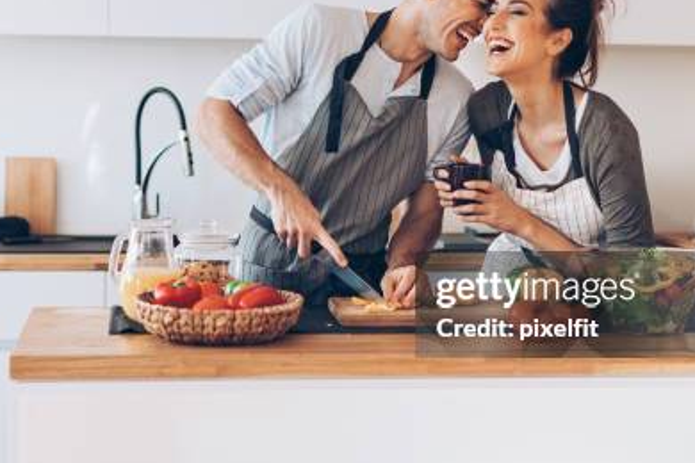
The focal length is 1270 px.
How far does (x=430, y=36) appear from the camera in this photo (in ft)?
10.1

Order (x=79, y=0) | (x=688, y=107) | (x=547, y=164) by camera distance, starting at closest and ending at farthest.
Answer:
(x=547, y=164) → (x=79, y=0) → (x=688, y=107)

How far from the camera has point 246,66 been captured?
3239mm

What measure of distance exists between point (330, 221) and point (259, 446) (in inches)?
44.1

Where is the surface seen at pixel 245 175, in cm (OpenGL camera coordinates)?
(-24, 13, -302)

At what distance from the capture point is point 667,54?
176 inches

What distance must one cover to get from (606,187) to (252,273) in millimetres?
960

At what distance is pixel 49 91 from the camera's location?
4267 millimetres

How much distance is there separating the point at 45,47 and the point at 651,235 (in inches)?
88.3

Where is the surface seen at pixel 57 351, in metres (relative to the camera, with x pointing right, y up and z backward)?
(-0.50, -0.21, -2.18)

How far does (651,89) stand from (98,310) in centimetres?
254

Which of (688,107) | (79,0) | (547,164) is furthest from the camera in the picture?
(688,107)

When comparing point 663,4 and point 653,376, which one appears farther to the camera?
point 663,4

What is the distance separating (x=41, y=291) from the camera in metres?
3.72

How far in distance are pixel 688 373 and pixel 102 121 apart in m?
2.56

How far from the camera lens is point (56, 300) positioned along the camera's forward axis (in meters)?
3.72

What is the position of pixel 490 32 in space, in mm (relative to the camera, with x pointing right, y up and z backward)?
(326, 452, -2892)

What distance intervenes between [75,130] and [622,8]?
1.85 m

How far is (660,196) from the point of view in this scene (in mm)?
4518

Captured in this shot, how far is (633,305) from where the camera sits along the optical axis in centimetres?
236

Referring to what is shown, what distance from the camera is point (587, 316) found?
2.33 metres

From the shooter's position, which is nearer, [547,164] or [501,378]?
[501,378]

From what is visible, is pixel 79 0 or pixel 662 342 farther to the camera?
pixel 79 0
